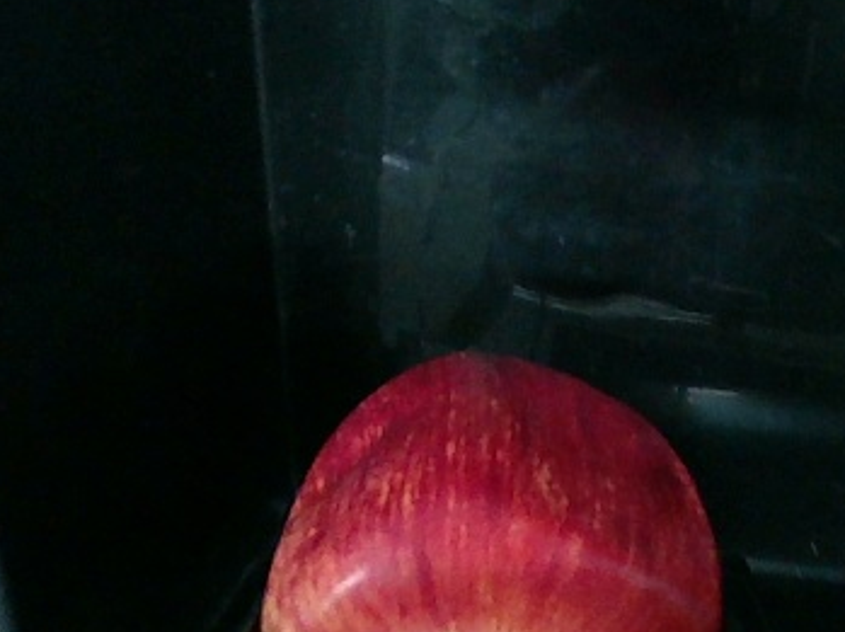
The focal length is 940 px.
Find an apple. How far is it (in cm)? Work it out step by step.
Location: (492, 582)
Endpoints: (267, 582), (720, 582)
Apparent size = 720 - 267 = 453 px
Real size ≈ 6.4 cm
Distance = focal length · real size / apparent size = 940 · 6.4 / 453 = 13.3 cm
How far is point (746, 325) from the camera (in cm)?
22.4
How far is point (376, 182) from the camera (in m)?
0.22
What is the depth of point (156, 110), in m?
0.18
